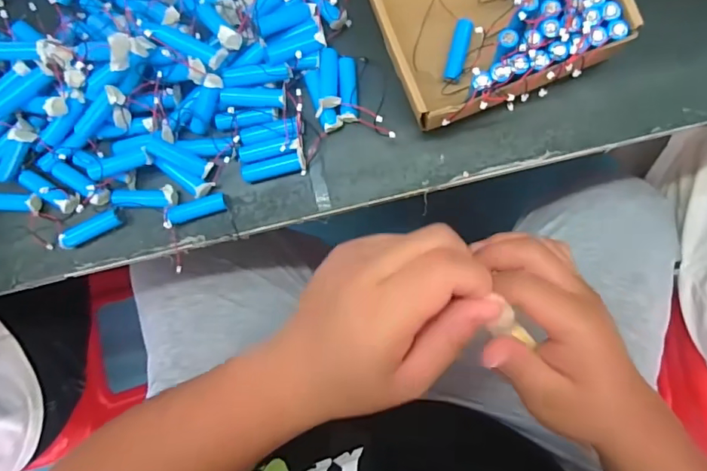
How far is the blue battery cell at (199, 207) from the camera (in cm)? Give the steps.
Edges: (164, 219), (225, 200)
True span ~ 5.0 cm
Span in pixels = sqrt((225 - 164)**2 + (219 - 200)**2) = 64 px
Focal length ~ 500 px
Depth = focal length * true span / span in pixels = 500 * 5.0 / 64 = 39.1 cm
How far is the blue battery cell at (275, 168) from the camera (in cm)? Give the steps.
Edges: (241, 175), (301, 161)
True span ~ 5.0 cm
Span in pixels = sqrt((301 - 241)**2 + (175 - 161)**2) = 62 px
Depth = focal length * true span / span in pixels = 500 * 5.0 / 62 = 40.3 cm
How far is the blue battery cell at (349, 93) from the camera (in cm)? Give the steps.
Edges: (348, 56), (349, 122)
True span ~ 5.3 cm
Span in pixels = sqrt((349 - 348)**2 + (122 - 56)**2) = 66 px
Depth = focal length * true span / span in pixels = 500 * 5.3 / 66 = 40.2 cm
